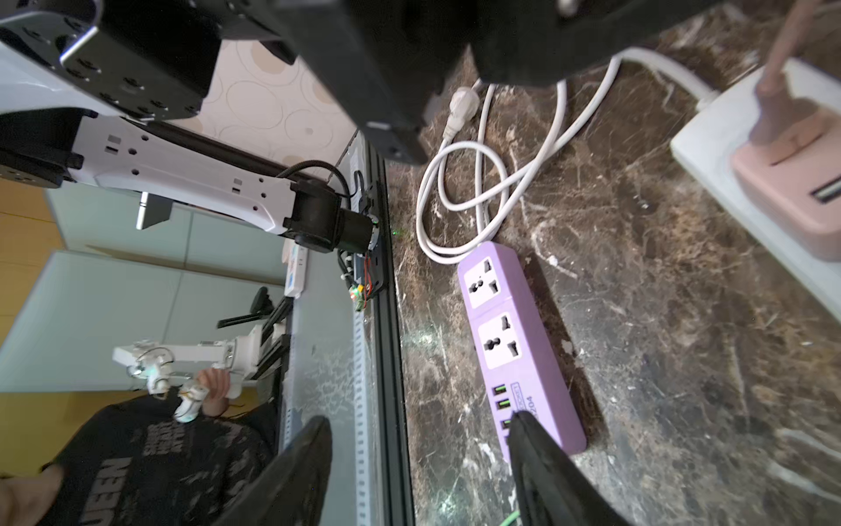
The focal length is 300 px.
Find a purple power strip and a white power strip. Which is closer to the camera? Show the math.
Purple power strip: at (521, 371), depth ≈ 21.2 cm
White power strip: at (705, 145), depth ≈ 15.5 cm
Comparison: 15.5 < 21.2
Closer: white power strip
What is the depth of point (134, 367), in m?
0.75
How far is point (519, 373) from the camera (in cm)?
21.3
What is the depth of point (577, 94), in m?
0.25
